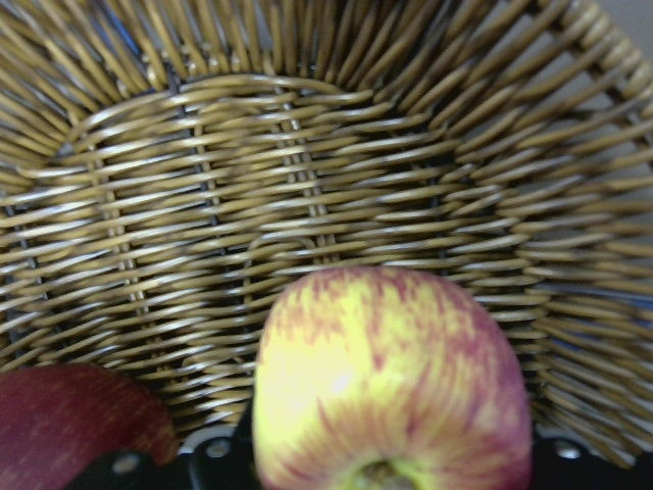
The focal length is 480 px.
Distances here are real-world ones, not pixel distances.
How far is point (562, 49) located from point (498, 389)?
0.251 ft

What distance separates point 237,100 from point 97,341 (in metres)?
0.101

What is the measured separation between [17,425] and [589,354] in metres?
0.162

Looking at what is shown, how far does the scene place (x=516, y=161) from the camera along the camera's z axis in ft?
0.447

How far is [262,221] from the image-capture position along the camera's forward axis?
0.158 m

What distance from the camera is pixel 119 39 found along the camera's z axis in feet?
0.446

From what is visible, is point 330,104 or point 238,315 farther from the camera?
point 238,315

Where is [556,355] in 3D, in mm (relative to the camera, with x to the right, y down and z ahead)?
(72, 36, 156)

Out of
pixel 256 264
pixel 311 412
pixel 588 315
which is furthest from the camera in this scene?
pixel 256 264

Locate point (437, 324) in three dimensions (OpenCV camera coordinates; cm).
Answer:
(2.2, 1.7, 10.3)

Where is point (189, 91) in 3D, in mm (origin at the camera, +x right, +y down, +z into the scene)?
(-45, -47, 147)

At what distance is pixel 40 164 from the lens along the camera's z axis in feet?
0.511

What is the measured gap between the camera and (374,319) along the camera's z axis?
0.336ft

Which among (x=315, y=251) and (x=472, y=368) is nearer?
(x=472, y=368)

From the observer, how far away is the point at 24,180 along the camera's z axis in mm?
157

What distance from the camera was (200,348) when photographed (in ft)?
0.571

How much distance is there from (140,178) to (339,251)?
6.9 centimetres

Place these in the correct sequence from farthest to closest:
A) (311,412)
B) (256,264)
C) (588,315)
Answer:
(256,264) → (588,315) → (311,412)

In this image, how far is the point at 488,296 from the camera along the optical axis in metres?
0.157

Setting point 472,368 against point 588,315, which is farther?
point 588,315

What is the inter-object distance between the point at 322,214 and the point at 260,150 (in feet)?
0.094

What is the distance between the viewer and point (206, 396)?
177mm

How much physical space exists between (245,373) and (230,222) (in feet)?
0.187
